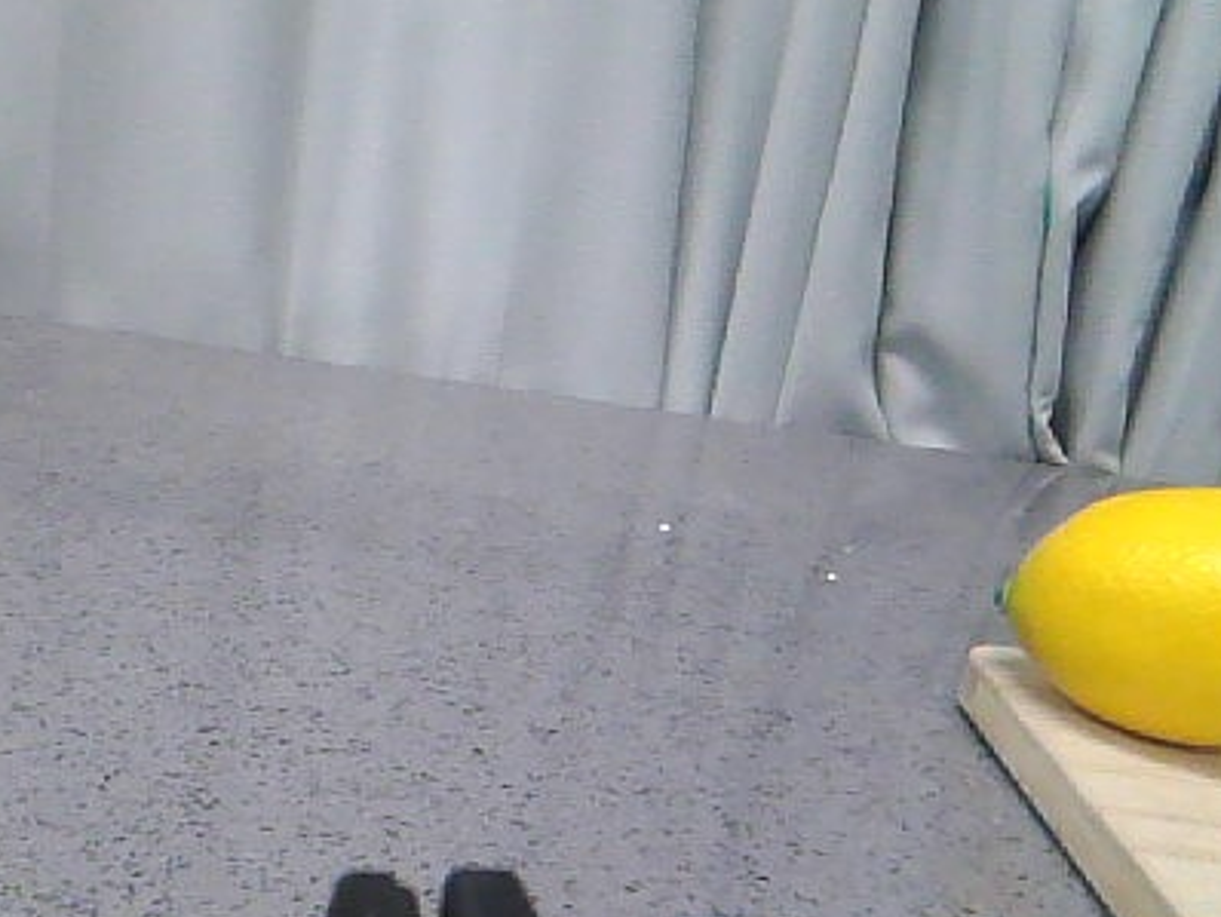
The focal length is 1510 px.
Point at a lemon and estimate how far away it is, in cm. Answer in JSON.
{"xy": [1210, 617], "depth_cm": 36.6}
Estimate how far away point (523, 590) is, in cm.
49.5
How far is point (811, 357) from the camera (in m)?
0.759
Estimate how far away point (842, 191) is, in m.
0.727
